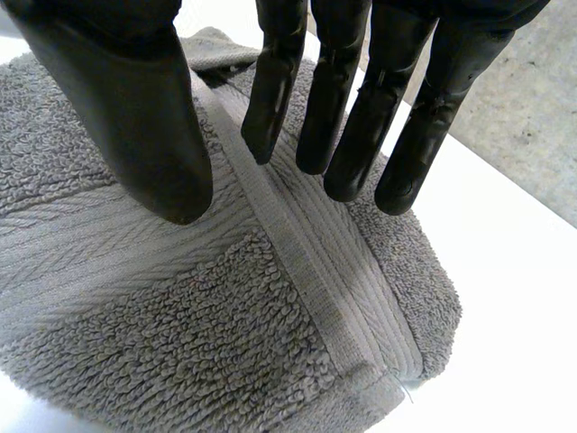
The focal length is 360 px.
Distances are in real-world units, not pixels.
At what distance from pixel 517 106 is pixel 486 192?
0.237 metres

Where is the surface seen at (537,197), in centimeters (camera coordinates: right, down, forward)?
(45.0, -2.9, 62.7)

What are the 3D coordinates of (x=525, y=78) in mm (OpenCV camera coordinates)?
(409, -230, 600)

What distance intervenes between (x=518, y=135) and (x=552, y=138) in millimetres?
49

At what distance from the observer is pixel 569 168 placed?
23.30 inches

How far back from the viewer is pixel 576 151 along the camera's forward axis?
0.581m

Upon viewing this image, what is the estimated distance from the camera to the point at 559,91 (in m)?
0.576

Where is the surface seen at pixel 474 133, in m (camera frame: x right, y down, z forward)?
(0.358, -0.152, 0.666)

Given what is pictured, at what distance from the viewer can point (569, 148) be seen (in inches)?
23.06

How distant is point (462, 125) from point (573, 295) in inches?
16.32

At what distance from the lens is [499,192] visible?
52.9cm

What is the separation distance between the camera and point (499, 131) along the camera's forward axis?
0.641 metres

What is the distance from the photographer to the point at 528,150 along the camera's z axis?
0.621 metres

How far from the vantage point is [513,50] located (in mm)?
600

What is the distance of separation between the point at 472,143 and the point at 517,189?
123mm

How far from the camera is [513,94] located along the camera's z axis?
2.018 ft
